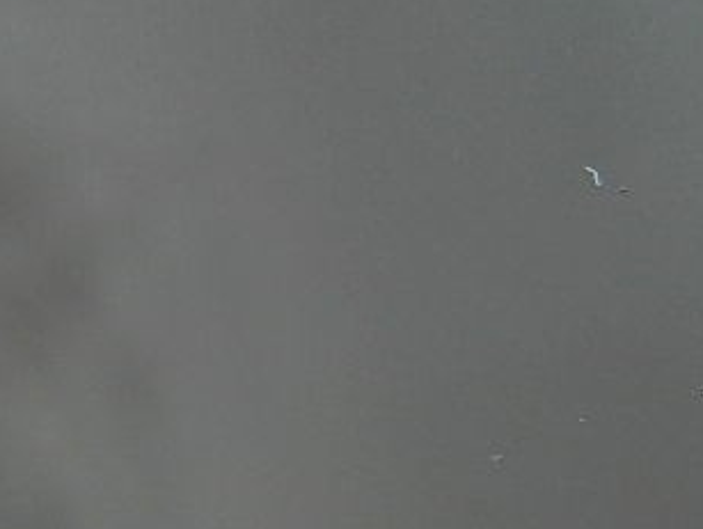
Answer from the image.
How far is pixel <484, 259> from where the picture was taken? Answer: 0.390m.
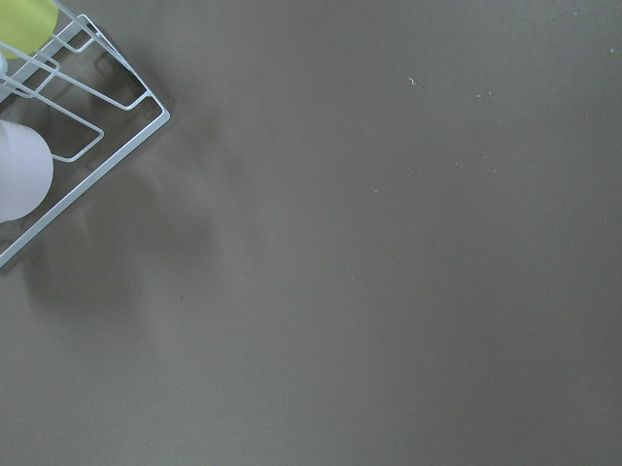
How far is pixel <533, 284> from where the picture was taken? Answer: 0.390m.
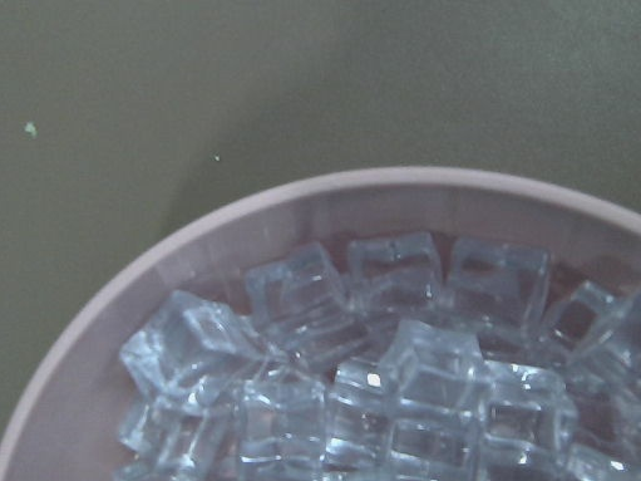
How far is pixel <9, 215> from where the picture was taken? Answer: 0.248m.
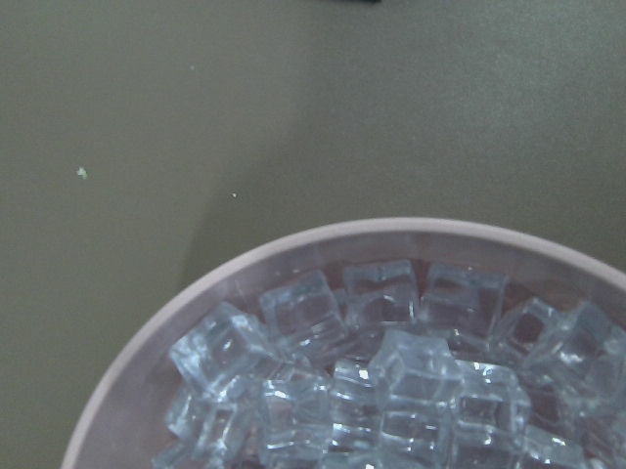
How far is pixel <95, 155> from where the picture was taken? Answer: 0.239m.
